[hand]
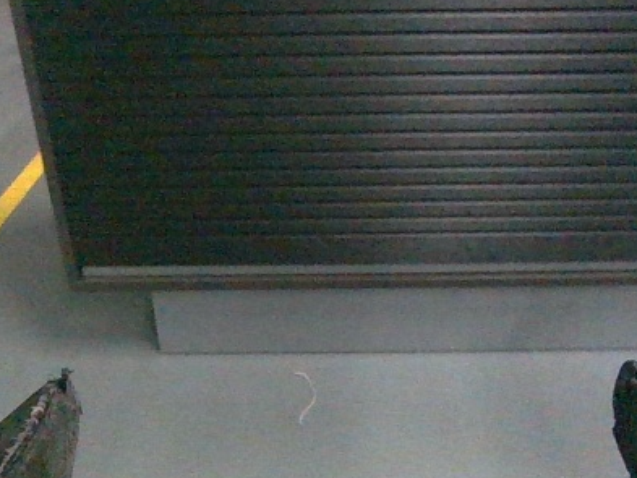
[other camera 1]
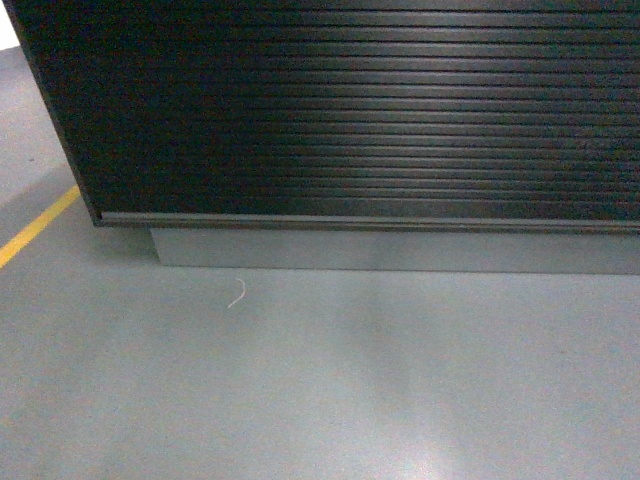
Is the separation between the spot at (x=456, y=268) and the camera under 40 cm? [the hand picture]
no
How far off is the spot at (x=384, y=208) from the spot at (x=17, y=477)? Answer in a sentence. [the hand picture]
A string stretched from the spot at (x=17, y=477) to the spot at (x=384, y=208) would measure 74.2 cm.
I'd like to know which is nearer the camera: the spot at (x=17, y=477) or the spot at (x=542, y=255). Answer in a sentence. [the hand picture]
Comparing how far the spot at (x=17, y=477) and the spot at (x=542, y=255) are from the camera, the nearer is the spot at (x=17, y=477).
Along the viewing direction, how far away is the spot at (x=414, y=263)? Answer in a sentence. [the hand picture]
Seen from the camera, the spot at (x=414, y=263) lies at a depth of 85.9 cm.
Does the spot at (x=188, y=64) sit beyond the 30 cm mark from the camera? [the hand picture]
yes
